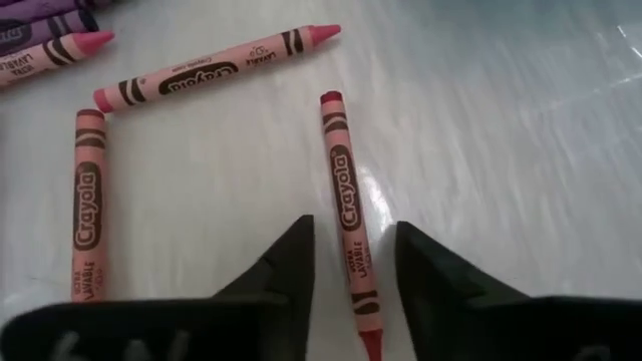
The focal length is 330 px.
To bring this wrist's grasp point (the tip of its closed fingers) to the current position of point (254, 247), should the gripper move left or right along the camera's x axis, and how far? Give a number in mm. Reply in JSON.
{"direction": "left", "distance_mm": 34}

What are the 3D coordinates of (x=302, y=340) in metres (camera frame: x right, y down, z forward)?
(-0.006, 0.040, 0.081)

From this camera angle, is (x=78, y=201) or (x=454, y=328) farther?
(x=78, y=201)

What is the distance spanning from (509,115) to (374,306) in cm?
8.1

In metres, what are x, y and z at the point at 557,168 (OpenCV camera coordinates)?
(0.080, -0.004, 0.111)

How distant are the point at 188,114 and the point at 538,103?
0.415 feet

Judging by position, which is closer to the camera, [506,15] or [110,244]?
[110,244]

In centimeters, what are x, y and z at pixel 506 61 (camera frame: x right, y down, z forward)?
(6.8, -4.5, 12.0)

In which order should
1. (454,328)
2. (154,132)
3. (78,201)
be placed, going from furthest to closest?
(154,132) > (78,201) > (454,328)

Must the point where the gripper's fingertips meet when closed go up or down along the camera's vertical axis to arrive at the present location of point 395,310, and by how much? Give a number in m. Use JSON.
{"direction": "down", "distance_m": 0.021}

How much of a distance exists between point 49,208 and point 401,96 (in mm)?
127

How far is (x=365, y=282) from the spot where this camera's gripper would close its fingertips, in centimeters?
1.6

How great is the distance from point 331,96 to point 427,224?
2.08 inches

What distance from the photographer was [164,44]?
12.1cm

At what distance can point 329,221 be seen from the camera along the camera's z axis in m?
0.107

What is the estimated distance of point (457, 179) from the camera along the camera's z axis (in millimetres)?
108

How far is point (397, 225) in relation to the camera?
0.102m

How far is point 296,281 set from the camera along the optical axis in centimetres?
7.1

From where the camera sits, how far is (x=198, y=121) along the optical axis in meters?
0.115

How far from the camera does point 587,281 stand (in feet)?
0.335

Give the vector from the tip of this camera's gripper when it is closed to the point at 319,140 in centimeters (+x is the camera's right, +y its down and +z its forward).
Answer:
(-1.2, -3.3, 0.4)

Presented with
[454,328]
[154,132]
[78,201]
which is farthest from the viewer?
[154,132]

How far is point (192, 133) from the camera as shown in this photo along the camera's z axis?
114 mm

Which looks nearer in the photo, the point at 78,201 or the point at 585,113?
the point at 78,201

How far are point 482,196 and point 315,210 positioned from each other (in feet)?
0.181

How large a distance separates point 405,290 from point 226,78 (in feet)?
0.307

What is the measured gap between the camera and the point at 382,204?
0.345 ft
